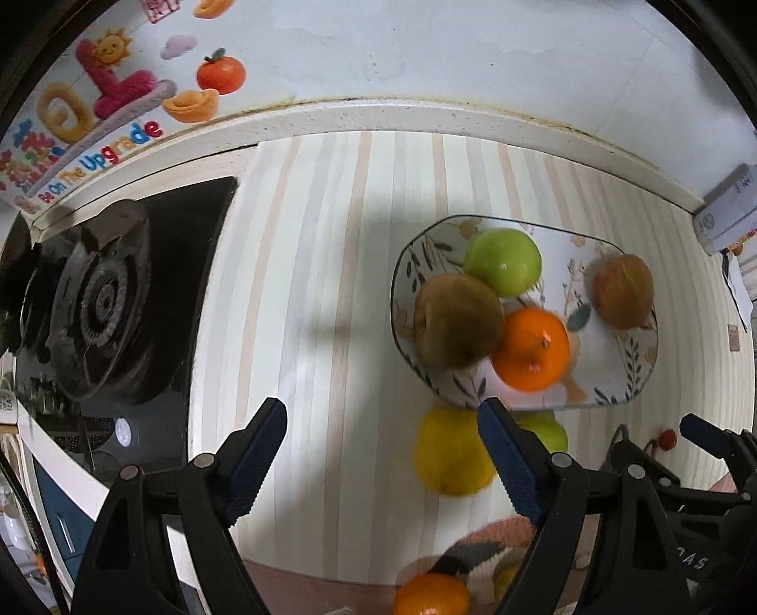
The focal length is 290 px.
[request] In pixel coordinates, is x of the brown pear minus x of the reddish apple at [624, 290] positive or negative?
[reply] negative
[request] As a shutter curtain closes across the frame starting from the right, which is hidden last, the brown pear or the reddish apple at [624, 290]?
[reply] the brown pear
[request] Suppose the image is rotated 180 degrees. Which of the yellow fruit at [450, 451] or the brown pear would end up nearer the bottom edge?
[reply] the brown pear
